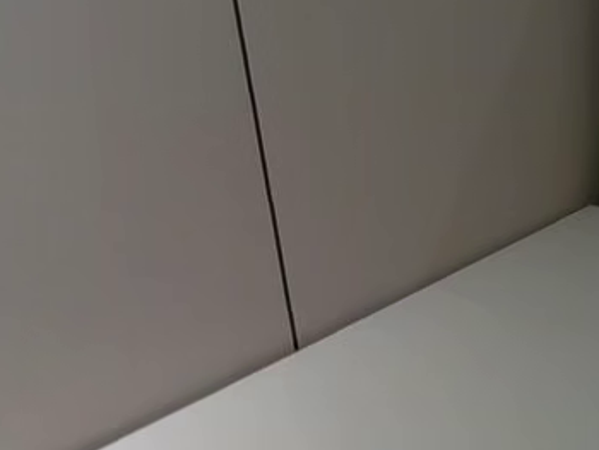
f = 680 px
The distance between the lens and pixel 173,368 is 52 cm.
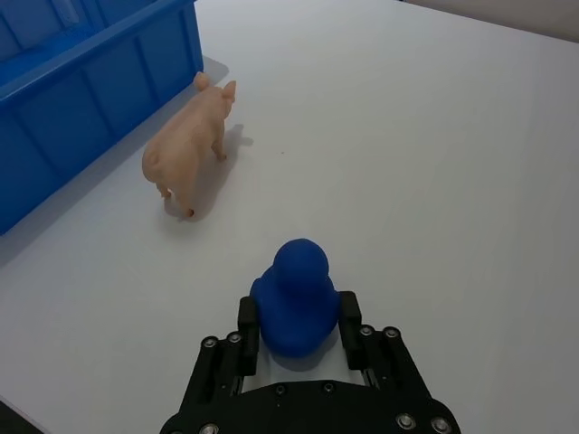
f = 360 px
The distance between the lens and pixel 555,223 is 22 cm.
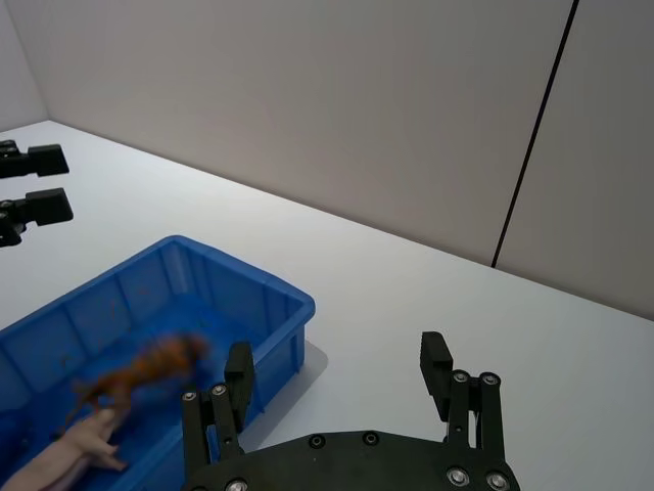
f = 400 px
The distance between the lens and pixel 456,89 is 41 cm.
